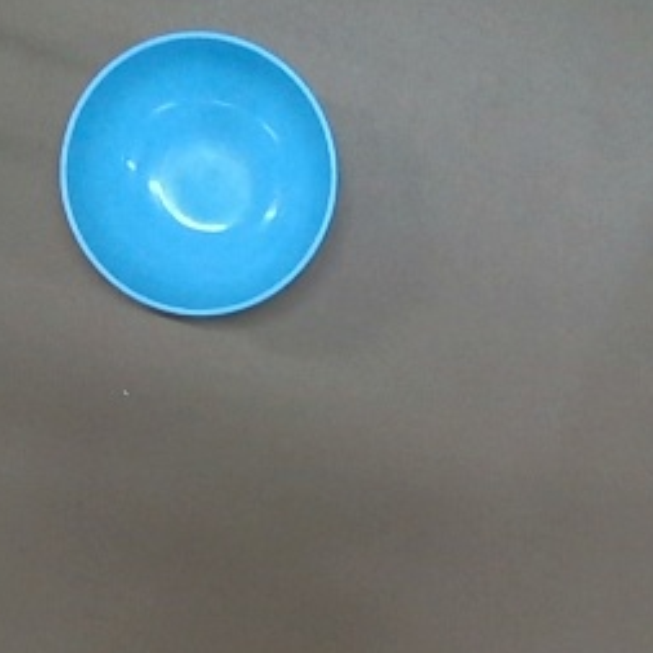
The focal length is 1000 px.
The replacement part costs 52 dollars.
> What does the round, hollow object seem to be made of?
It seems to be made of smooth, glossy plastic.
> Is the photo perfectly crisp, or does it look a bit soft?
The photo looks a bit soft and slightly grainy.
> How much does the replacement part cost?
The replacement part costs 52 dollars.
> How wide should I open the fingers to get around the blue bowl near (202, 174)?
Around 13.6 centimeters.
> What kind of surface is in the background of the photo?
A plain grayish-brown surface
